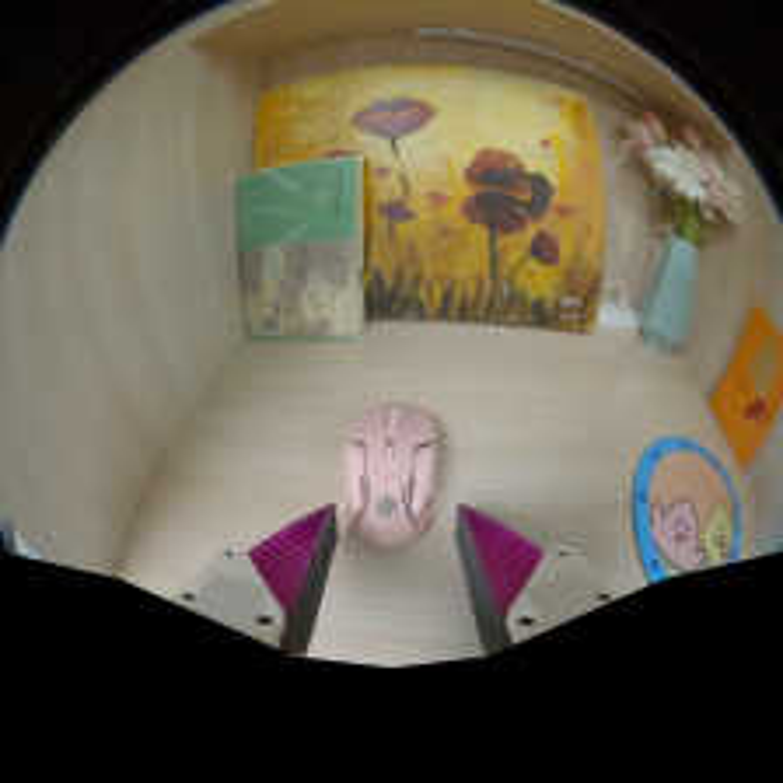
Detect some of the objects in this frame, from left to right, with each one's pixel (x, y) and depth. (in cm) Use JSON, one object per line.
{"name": "green book", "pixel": [298, 225], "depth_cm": 32.2}
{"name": "pink computer mouse", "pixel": [393, 449], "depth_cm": 20.2}
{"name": "white power adapter", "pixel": [613, 312], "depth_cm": 39.6}

